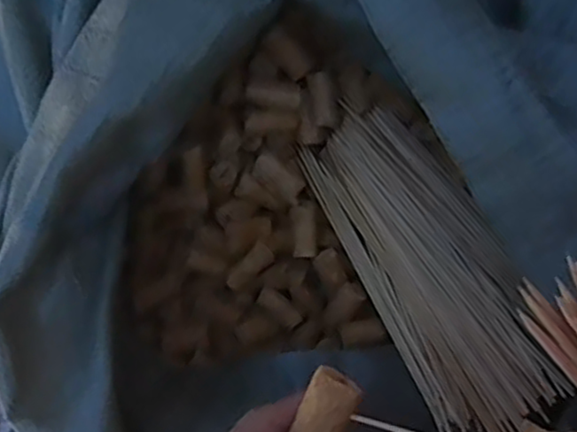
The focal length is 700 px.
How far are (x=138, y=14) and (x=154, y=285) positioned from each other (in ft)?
0.763

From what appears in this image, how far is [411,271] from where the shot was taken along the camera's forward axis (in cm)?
49.1

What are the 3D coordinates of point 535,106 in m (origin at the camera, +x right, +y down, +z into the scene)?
(0.136, -0.058, 0.390)

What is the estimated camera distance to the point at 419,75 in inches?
15.95

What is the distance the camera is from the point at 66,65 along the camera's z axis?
442 millimetres

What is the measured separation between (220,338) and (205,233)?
0.278 ft

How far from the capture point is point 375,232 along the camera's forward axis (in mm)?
507

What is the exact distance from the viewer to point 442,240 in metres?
0.489

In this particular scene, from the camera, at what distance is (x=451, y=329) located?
1.562 ft

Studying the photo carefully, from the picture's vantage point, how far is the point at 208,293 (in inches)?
21.96

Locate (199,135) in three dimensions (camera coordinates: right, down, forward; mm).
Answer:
(-68, -60, 564)

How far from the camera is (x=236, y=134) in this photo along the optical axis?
1.725ft

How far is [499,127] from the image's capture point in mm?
396

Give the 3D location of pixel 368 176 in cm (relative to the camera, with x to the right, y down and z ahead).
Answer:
(5.9, -2.6, 51.2)
